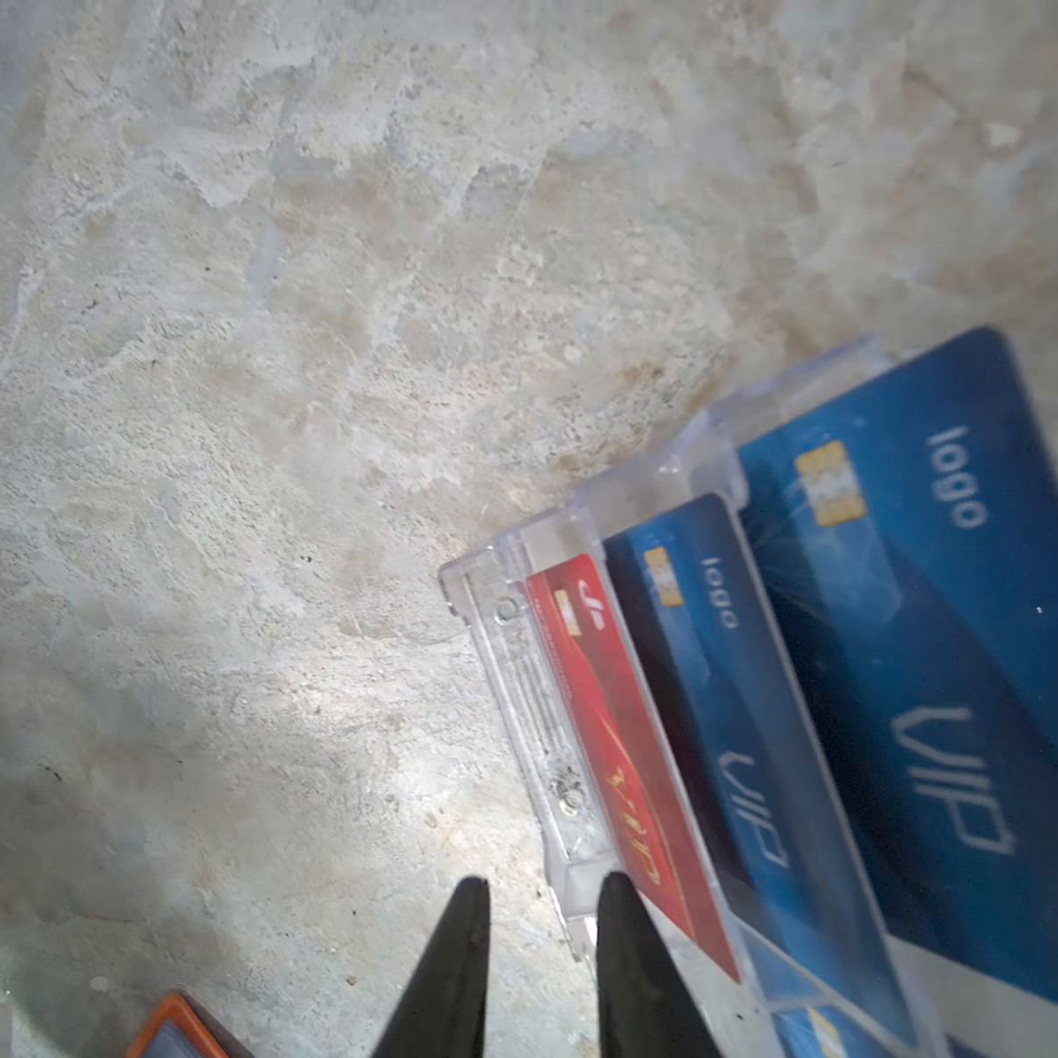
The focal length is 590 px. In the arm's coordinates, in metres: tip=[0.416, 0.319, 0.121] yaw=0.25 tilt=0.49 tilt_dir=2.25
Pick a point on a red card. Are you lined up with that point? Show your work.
Red card: at (594, 650)
Where the gripper would land: (595, 731)
Gap right in the image ≈ 0.005 m
Gap up in the image ≈ 0.032 m
Image right, in the arm's axes = (cos(yaw), sin(yaw)) = (cos(0.25), sin(0.25)) = (0.969, 0.247)
Image up, in the arm's axes = (-sin(yaw), cos(yaw)) = (-0.247, 0.969)
Move = gap right · image right + gap up · image up = 0.005 · (0.969, 0.247) + 0.032 · (-0.247, 0.969) = (-0.003, 0.032) m
New position = tip + move = (0.416, 0.319) + (-0.003, 0.032) = (0.413, 0.351) m
Length of the move = √((-0.003)² + 0.032²) = 0.032 m
Lined up (within 0.02 m)? 0.032 ≥ 0.02, so no
